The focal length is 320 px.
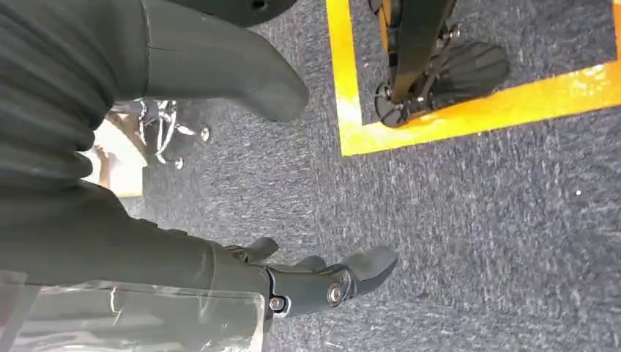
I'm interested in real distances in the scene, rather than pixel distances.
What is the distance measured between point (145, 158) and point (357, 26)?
89.6cm

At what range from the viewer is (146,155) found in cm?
119.9

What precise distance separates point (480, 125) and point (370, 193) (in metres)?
0.249

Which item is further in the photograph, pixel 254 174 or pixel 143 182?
pixel 143 182

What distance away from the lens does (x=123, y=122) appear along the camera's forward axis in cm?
111.4

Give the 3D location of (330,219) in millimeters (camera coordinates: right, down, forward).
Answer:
(47, 98, 758)

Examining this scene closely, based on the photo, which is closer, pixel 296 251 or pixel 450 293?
pixel 450 293

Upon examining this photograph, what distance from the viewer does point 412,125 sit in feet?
2.049

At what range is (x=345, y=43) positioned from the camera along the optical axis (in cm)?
73.0

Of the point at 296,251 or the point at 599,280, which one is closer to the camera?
the point at 599,280

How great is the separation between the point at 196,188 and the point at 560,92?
41.05 inches

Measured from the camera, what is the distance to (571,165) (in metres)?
0.469

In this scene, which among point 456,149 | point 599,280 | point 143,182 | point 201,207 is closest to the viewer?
point 599,280

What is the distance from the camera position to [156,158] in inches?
51.85

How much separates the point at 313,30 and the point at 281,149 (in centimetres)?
31.1

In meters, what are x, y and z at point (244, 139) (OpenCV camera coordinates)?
(-0.199, -0.118, 0.962)

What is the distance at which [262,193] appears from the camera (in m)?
0.913

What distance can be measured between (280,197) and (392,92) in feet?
1.441

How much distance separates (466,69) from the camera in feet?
1.772

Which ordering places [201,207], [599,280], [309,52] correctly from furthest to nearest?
[201,207] > [309,52] > [599,280]

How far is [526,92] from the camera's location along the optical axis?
50.3 cm

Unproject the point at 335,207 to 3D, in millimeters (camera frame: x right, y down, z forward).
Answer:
(57, 69, 749)

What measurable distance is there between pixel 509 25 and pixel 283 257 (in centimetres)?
70.6
